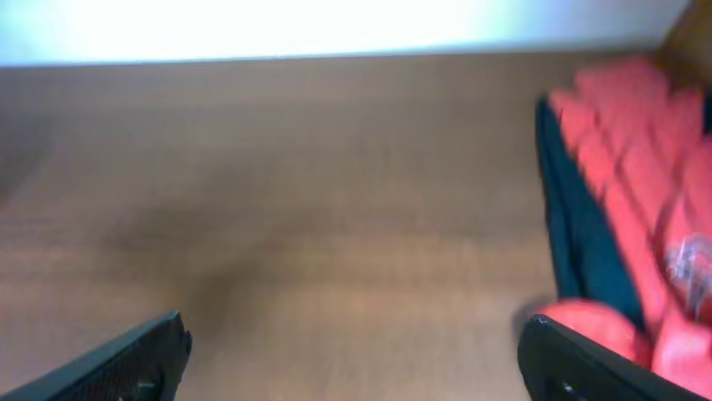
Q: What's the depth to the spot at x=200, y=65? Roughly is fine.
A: Looks like 687 mm.
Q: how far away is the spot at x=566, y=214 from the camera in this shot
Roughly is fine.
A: It's about 424 mm away.
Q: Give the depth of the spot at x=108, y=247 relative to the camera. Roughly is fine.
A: Roughly 444 mm.
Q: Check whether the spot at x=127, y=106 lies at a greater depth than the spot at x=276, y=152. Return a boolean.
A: True
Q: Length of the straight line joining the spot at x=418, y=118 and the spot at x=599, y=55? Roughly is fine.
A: Approximately 372 mm.
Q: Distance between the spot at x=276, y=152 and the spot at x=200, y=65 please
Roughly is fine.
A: Around 302 mm, point to point.
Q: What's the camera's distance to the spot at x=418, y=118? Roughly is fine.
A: About 560 mm from the camera.
